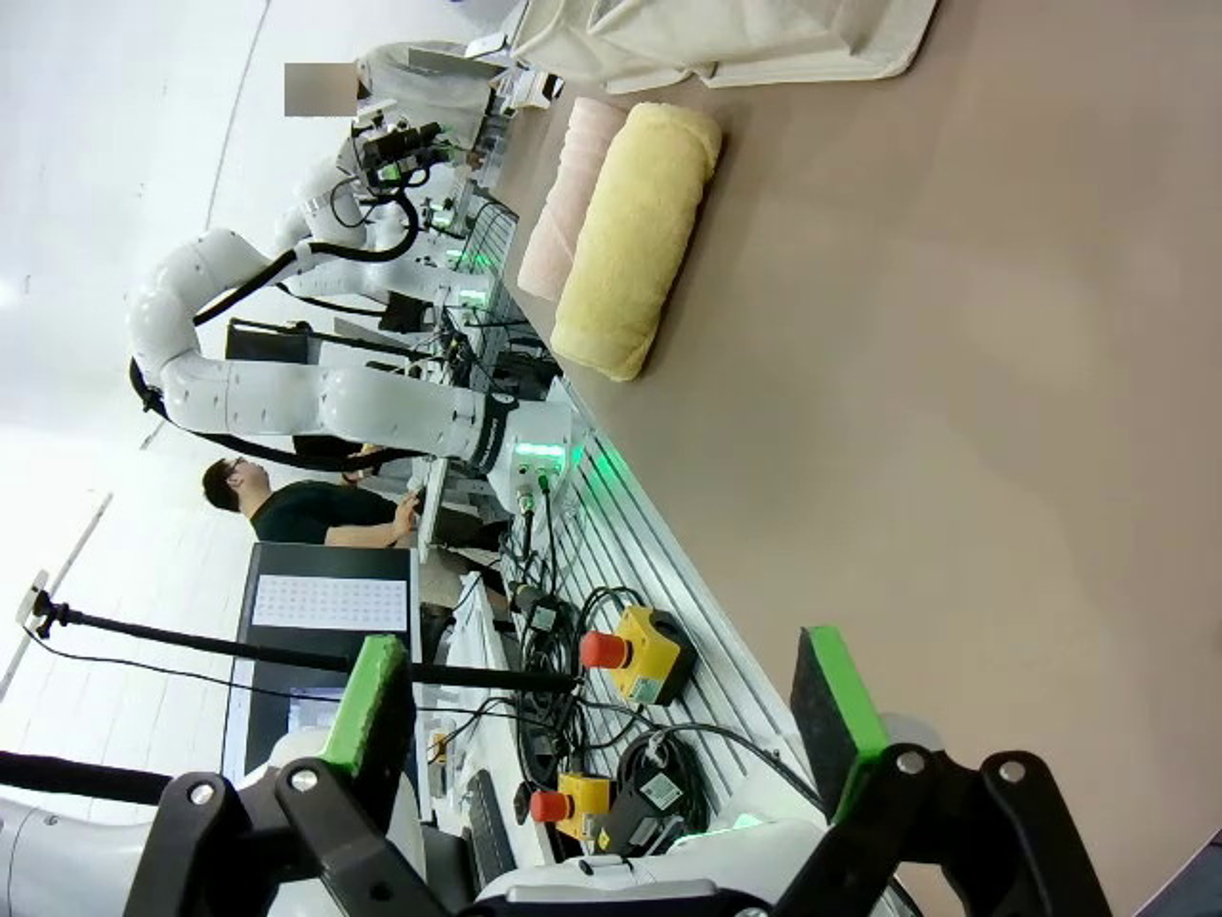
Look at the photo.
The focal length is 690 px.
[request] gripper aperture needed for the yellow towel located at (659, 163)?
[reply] 0.078 m
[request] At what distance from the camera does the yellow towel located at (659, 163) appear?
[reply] 0.468 m
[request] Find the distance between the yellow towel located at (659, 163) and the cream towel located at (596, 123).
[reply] 0.209 m
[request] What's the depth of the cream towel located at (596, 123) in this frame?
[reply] 0.629 m
